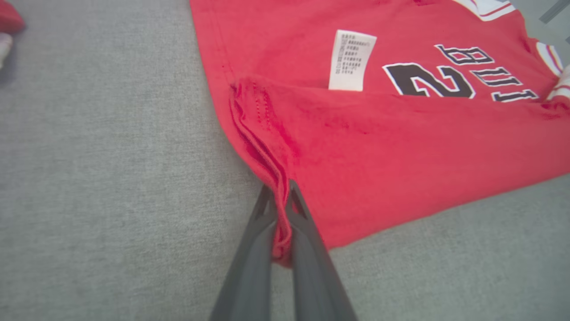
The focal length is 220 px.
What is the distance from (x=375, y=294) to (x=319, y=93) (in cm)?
12.0

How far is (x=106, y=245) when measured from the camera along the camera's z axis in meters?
0.095

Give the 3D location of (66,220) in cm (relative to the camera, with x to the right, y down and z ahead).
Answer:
(-9.9, 2.3, 9.5)

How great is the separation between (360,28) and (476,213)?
180 millimetres

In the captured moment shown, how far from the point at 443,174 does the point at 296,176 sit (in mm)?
100

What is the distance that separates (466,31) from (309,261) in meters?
0.319

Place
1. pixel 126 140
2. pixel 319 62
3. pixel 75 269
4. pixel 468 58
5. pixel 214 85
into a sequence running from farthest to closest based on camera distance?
1. pixel 468 58
2. pixel 319 62
3. pixel 214 85
4. pixel 126 140
5. pixel 75 269

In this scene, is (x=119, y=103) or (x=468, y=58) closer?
(x=119, y=103)

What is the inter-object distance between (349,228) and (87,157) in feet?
0.460

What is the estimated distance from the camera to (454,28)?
23.3 centimetres

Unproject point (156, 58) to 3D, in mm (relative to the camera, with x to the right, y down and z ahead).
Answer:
(-84, -73, 141)

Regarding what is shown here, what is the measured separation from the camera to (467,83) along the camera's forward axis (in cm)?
18.8

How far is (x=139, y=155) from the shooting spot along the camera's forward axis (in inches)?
4.43

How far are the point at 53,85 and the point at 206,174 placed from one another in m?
0.107

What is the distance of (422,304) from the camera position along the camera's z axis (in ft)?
0.389

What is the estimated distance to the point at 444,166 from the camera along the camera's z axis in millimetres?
144

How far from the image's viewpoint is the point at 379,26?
0.208 metres

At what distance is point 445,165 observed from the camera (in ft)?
0.474

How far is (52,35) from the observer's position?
0.136m

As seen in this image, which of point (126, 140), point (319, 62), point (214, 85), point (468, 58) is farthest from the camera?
point (468, 58)

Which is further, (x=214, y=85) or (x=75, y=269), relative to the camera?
(x=214, y=85)

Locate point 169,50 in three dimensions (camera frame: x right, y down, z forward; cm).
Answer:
(-7.8, -8.1, 14.6)
